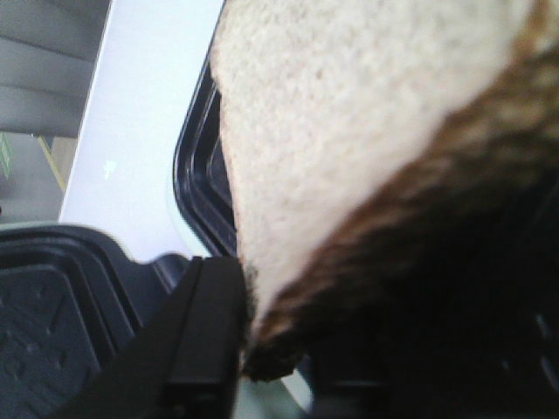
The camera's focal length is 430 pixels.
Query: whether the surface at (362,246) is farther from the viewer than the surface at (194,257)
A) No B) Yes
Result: A
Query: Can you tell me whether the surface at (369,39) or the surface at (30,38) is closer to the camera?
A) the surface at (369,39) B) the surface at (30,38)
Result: A
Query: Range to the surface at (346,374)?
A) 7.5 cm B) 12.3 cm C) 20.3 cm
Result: A
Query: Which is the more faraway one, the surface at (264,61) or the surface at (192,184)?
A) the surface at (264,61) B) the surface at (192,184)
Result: B
